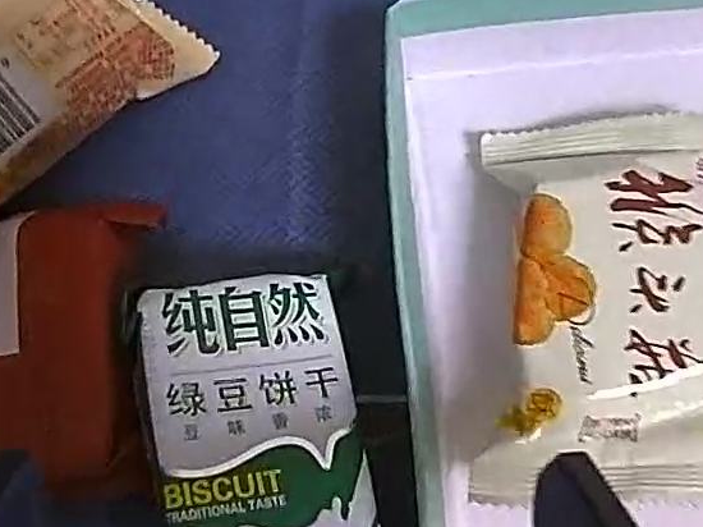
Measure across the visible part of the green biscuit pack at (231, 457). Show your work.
Real size ~ 4.1 cm
Opposite edges: (154, 470), (361, 436)
Size in the image = sqrt((361 - 154)**2 + (470 - 436)**2) = 210 px
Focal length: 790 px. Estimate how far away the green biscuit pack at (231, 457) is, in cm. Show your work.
Distance = focal length * real size / size in the image = 790 * 4.1 / 210 = 15.4 cm
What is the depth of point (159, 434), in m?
0.142
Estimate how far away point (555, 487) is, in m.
0.100
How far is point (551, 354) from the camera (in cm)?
15.1
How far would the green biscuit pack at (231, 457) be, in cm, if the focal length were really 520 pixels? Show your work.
Distance = focal length * real size / size in the image = 520 * 4.1 / 210 = 10.2 cm
